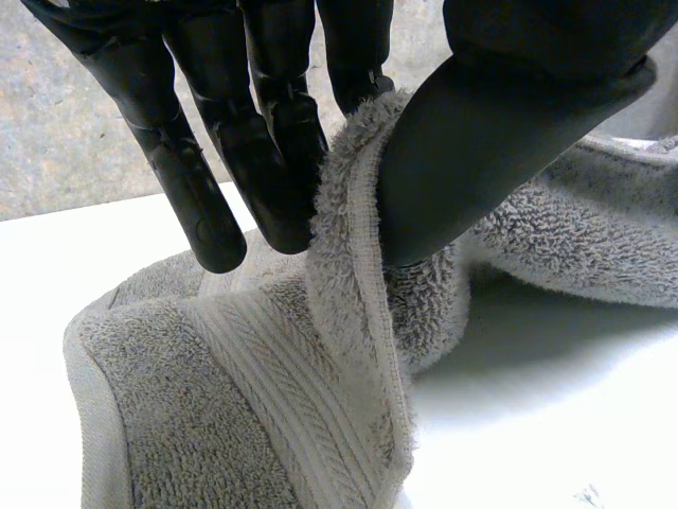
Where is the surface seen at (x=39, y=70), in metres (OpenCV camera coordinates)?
(-0.407, -0.254, 0.558)

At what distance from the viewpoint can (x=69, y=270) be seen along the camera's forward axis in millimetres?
452

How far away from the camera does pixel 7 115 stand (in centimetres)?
56.1

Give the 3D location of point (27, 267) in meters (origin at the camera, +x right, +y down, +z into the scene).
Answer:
(-0.352, 0.011, 0.463)

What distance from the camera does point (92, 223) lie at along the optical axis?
57.0cm

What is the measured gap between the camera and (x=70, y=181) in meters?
0.614

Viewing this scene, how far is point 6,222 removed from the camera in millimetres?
588

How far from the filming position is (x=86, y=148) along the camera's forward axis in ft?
1.995

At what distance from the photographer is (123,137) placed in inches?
24.49

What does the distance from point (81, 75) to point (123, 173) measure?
0.464 ft

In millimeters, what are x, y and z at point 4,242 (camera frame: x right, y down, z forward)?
(-428, -20, 526)

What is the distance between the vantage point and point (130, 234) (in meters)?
0.529

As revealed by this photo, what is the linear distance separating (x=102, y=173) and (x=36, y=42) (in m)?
0.181

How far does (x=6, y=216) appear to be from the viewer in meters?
0.596

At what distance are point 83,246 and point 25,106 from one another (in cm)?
23.3
